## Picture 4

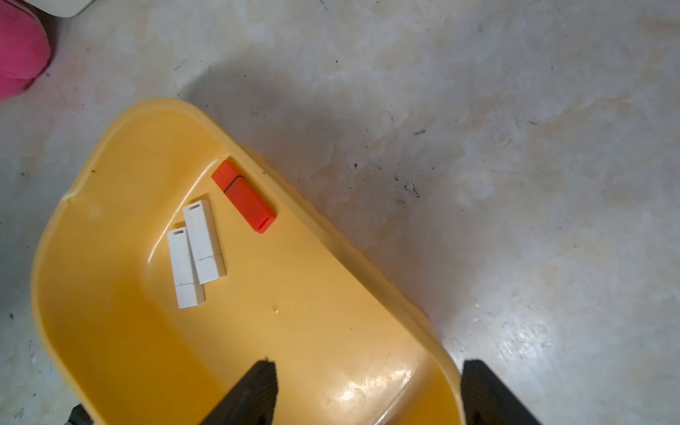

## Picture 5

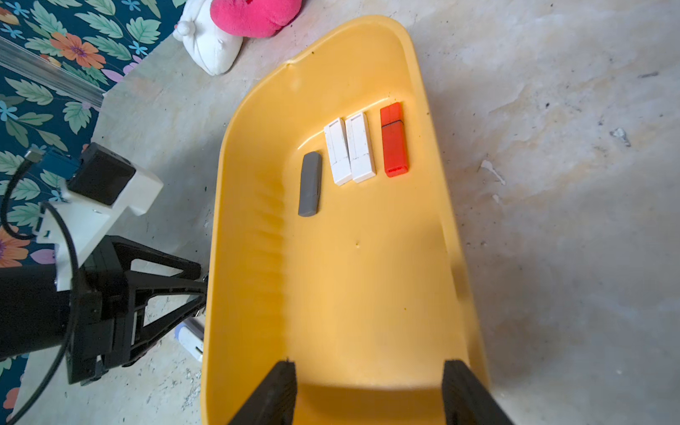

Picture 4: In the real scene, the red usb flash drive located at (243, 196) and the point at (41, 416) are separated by 12 inches, point to point.
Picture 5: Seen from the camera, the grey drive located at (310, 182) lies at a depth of 10 inches.
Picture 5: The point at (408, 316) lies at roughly 7 inches from the camera.
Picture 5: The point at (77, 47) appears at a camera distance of 25 inches.
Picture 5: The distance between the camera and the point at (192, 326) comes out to 11 inches.
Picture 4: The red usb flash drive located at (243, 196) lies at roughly 8 inches from the camera.
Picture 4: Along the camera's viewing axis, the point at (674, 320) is 6 inches out.
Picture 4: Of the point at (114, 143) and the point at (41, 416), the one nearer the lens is the point at (114, 143).
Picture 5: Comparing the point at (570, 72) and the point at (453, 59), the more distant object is the point at (453, 59).
